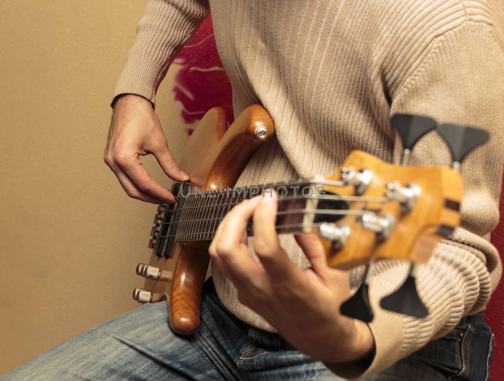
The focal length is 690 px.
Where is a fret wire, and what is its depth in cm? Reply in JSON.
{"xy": [201, 215], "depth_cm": 87.5}
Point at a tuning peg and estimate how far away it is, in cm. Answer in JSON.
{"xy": [360, 299], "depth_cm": 60.5}
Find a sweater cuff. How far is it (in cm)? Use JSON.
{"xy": [139, 79], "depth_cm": 110.5}
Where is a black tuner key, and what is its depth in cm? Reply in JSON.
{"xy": [461, 139], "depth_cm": 59.4}
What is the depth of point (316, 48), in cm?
82.4
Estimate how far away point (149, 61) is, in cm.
112.2
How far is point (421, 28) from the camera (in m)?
0.703
